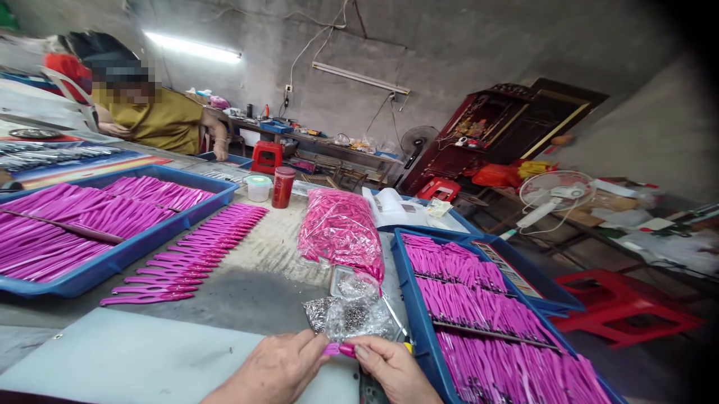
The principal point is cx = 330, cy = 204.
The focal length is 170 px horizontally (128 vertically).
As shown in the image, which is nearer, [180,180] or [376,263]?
[376,263]

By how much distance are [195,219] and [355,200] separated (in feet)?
1.55

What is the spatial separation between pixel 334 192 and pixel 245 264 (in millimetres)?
385

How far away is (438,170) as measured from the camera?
2427 millimetres

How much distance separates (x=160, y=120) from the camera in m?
0.93

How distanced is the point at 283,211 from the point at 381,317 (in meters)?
0.46

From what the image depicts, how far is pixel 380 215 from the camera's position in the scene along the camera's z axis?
0.63m

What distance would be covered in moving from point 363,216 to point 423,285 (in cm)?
26.6

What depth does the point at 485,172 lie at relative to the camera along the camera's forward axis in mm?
2063

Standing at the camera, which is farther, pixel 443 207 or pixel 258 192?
pixel 443 207

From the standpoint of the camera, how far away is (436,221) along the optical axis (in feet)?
2.53

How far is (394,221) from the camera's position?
2.020 feet

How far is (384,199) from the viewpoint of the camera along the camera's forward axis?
74.0 centimetres

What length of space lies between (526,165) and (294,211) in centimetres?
305.4

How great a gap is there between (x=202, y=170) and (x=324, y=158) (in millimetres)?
1627

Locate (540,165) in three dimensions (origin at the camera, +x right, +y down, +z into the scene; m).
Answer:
(2.547, -0.629, 2.122)

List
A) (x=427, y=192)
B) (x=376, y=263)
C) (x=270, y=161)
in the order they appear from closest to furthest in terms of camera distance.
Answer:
(x=376, y=263) < (x=427, y=192) < (x=270, y=161)

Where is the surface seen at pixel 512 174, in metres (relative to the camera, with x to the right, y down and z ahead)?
(2.192, -0.480, 2.105)

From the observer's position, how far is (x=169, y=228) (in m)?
0.39

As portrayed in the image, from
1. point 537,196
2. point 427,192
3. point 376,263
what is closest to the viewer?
point 376,263

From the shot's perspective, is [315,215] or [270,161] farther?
[270,161]

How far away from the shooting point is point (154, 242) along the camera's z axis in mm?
371

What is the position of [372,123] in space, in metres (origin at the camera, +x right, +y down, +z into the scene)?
(0.586, -1.505, 2.467)
